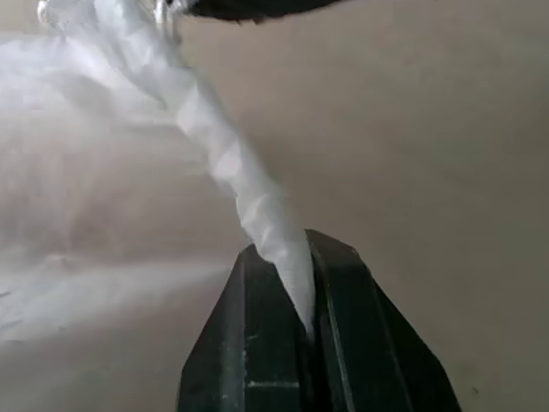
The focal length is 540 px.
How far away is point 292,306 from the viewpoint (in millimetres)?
69

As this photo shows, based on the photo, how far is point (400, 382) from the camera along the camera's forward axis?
0.06m

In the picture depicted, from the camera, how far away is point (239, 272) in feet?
0.24

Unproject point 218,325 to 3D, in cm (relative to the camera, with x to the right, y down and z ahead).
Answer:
(-0.7, 1.6, 6.9)

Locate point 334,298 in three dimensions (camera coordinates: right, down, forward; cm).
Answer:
(0.8, 1.2, 6.9)

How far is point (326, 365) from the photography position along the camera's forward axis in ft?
0.21

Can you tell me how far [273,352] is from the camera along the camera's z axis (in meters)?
0.06

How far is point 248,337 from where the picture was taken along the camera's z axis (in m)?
0.07

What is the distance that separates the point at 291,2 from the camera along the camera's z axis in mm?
151

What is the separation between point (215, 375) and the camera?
63 millimetres

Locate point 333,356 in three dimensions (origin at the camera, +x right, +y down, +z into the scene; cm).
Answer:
(0.7, 1.8, 6.4)

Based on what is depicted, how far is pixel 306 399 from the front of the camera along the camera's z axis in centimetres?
6.1
